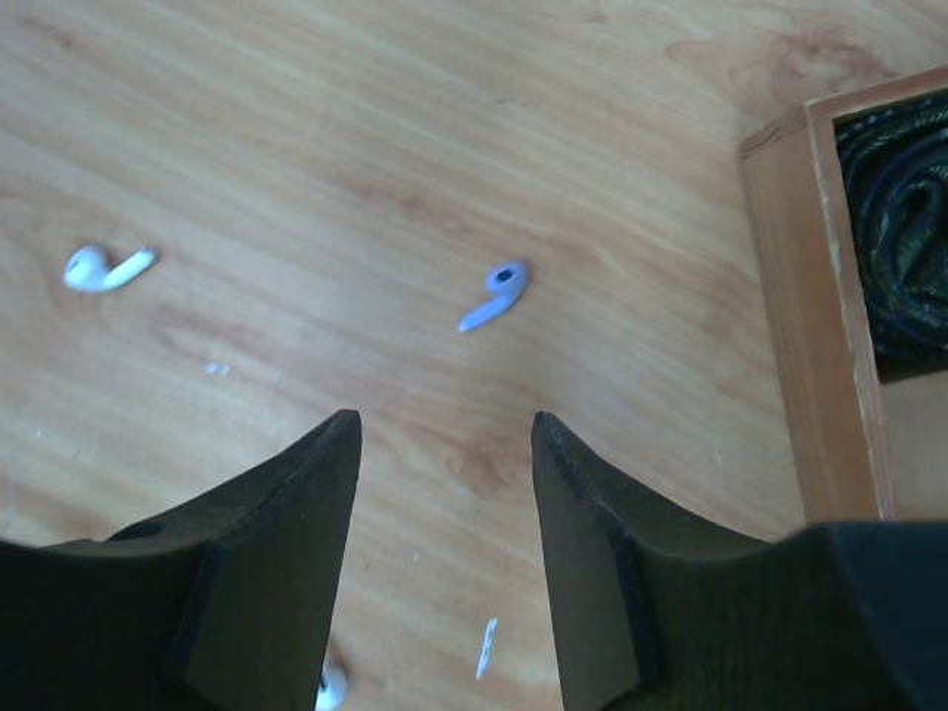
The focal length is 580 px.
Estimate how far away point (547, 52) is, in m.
0.211
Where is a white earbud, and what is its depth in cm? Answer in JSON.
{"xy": [505, 280], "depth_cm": 21.5}
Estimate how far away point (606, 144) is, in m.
0.214
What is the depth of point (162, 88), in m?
0.217
